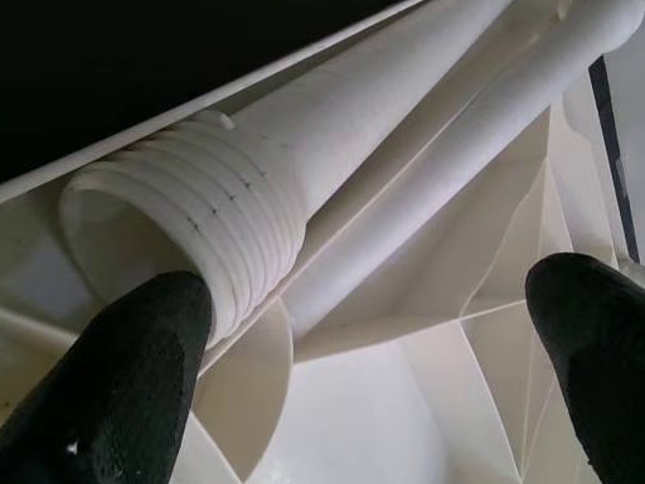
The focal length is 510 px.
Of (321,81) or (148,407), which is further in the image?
(321,81)

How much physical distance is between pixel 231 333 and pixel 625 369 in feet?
0.230

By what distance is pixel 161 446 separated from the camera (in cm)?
7.4

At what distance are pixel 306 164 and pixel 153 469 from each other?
0.249ft

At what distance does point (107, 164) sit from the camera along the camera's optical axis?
0.096 m

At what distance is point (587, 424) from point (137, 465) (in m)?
0.067

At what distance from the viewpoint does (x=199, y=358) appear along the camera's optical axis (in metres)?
0.091

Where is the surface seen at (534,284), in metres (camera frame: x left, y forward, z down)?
(-0.041, 0.098, 0.008)

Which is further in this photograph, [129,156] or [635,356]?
[129,156]

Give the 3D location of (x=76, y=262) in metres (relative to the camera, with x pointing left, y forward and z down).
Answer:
(0.051, 0.107, 0.004)

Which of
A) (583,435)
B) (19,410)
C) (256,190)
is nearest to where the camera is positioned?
(19,410)

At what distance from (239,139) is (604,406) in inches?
3.36

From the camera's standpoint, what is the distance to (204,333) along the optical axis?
0.091 metres

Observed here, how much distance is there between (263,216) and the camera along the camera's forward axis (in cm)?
10.9

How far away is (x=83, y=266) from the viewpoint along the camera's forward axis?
0.350 ft

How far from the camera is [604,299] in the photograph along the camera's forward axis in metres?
0.078

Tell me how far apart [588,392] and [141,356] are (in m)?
0.067

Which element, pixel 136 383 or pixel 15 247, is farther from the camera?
pixel 15 247

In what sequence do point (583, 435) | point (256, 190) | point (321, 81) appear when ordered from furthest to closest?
point (321, 81), point (256, 190), point (583, 435)

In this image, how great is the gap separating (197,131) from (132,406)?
6.3 cm

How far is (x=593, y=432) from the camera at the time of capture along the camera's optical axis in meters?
0.079

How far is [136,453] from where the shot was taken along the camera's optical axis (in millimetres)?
66

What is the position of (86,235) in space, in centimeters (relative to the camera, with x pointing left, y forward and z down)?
(4.8, 10.4, -0.1)
